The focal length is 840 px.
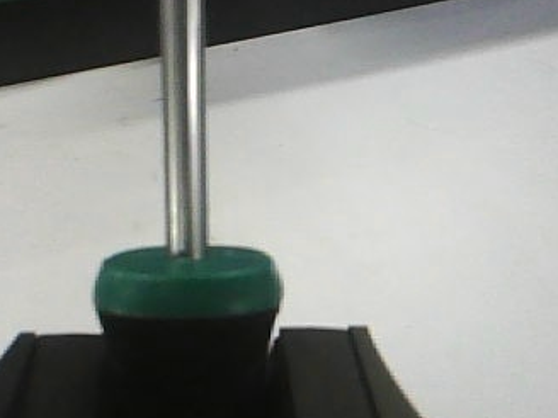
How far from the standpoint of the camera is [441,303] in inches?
21.40

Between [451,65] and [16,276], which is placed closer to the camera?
[16,276]

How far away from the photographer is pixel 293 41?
680 mm

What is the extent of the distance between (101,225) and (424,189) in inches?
8.94

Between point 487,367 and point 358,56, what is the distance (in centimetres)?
27.6

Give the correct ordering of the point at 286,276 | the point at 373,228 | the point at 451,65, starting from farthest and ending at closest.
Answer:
the point at 451,65 > the point at 373,228 > the point at 286,276

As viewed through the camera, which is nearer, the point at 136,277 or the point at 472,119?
the point at 136,277

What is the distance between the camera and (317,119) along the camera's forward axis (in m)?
0.629

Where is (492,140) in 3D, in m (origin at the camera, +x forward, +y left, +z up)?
(0.645, -0.157, 0.052)

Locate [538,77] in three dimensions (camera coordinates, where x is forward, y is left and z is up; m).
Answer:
(0.697, -0.206, 0.106)

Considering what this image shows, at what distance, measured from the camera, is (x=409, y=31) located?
710 millimetres

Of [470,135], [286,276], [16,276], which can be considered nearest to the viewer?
[16,276]

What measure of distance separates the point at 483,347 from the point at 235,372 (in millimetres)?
446

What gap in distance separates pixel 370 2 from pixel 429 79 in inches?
3.53

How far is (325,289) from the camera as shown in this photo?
536mm

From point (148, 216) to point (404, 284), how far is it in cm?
16.9

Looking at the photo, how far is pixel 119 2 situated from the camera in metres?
0.630

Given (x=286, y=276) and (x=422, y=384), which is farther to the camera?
(x=286, y=276)

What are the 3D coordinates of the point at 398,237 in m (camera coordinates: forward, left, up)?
(0.572, -0.079, -0.018)

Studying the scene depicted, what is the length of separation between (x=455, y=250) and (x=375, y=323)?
8.5 centimetres

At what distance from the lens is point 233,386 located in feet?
0.343

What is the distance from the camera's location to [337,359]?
0.337 ft

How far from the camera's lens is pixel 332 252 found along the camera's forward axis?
1.820 ft
